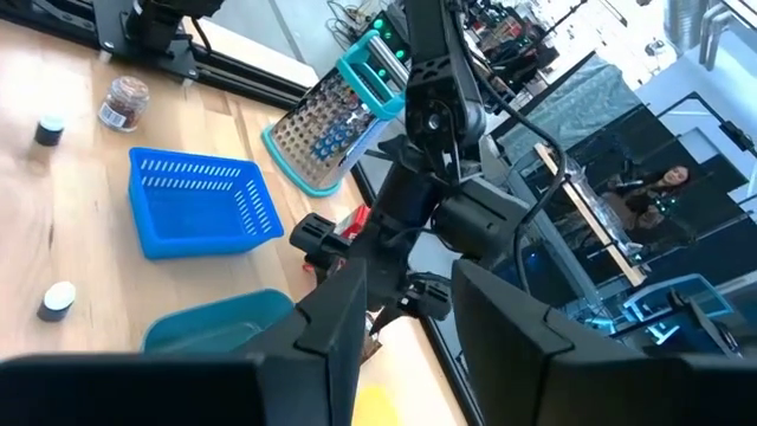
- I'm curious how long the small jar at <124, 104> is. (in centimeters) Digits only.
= 6.3
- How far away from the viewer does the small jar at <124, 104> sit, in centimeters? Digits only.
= 43.0
